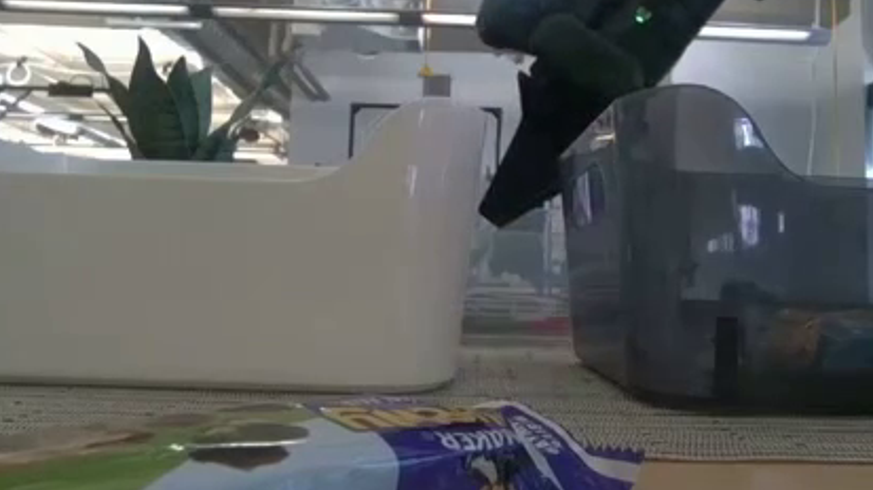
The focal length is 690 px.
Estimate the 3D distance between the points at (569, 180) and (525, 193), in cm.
6.6
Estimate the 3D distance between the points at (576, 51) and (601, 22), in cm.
8.0
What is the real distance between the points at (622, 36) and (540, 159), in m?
0.081
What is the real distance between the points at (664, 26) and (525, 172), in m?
0.111
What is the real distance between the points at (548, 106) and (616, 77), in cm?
5.3
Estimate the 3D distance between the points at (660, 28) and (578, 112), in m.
0.077
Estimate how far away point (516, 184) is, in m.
0.371
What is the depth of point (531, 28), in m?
0.317
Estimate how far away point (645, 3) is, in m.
0.375
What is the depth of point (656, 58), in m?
0.381
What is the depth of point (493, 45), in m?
0.433
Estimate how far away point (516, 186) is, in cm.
37.1
